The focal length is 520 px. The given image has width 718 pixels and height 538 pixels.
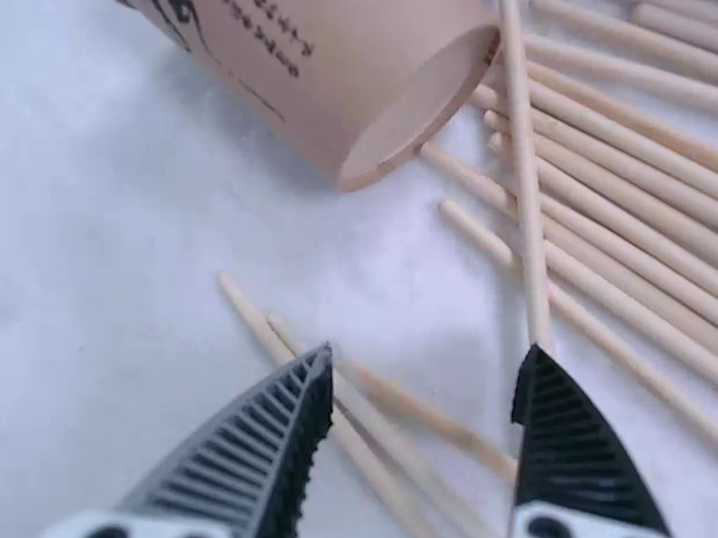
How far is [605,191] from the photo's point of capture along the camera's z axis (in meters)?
0.12

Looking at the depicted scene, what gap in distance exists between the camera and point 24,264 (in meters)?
0.15

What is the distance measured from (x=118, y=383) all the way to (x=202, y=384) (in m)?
0.03

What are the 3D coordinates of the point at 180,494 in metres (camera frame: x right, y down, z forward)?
(-0.029, 0.036, 0.084)

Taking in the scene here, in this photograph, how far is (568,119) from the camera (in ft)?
0.42

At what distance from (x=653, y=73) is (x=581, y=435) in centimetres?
8.6

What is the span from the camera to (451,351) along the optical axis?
5.08 inches

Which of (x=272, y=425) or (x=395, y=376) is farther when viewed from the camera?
(x=395, y=376)

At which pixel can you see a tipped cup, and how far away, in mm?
(327, 62), 92 mm

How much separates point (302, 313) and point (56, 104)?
101 millimetres

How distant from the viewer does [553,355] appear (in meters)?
0.12

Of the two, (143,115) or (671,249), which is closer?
(671,249)

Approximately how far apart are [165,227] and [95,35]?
66mm

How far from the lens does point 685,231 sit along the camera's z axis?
118 millimetres

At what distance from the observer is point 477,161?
5.20 inches

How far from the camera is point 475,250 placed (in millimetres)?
130

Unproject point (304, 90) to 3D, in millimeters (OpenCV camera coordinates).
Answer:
(-10, -33, 96)
